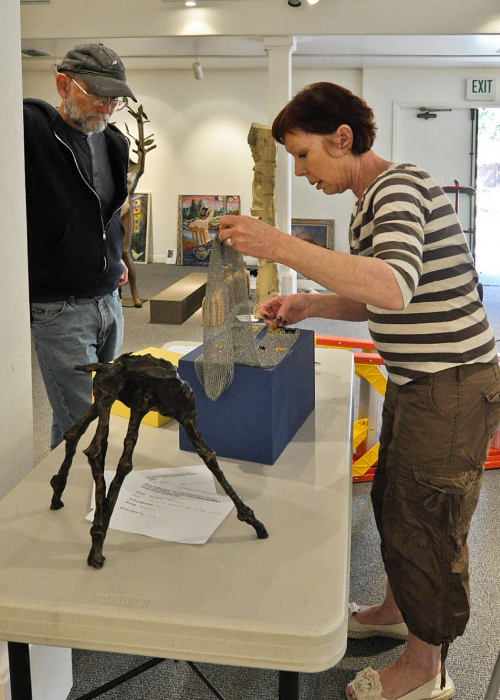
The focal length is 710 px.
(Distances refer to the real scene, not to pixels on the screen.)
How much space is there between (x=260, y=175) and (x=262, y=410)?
4.55 m

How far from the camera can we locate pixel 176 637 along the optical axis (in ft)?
3.27

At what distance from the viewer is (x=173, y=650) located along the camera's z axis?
1.00 m

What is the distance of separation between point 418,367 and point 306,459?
322mm

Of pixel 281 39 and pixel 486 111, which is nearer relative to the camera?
pixel 281 39

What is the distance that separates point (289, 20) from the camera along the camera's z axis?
7040 mm

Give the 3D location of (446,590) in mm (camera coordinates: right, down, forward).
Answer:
(468, 574, 1683)

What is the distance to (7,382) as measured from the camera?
1605 mm

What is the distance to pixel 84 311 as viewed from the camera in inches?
90.6

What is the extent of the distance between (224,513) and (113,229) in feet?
4.64

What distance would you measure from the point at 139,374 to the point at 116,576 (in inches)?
13.1

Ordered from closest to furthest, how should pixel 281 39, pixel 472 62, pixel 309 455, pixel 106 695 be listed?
pixel 309 455, pixel 106 695, pixel 281 39, pixel 472 62

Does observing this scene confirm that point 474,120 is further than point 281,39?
Yes

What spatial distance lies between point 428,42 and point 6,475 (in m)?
7.53

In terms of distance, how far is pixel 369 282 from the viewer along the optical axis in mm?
1277

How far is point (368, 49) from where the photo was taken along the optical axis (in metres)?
8.53

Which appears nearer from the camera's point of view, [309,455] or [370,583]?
[309,455]

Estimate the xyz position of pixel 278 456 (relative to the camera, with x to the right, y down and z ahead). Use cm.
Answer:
(6, 24, 156)

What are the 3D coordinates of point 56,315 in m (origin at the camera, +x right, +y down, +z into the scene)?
(-0.61, -0.11, 2.24)

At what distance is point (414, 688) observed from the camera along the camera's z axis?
6.28ft

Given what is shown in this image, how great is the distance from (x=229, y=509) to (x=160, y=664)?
3.64ft

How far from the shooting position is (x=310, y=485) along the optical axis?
1.43 meters

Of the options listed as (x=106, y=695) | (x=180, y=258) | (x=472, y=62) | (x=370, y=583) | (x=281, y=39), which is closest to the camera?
(x=106, y=695)
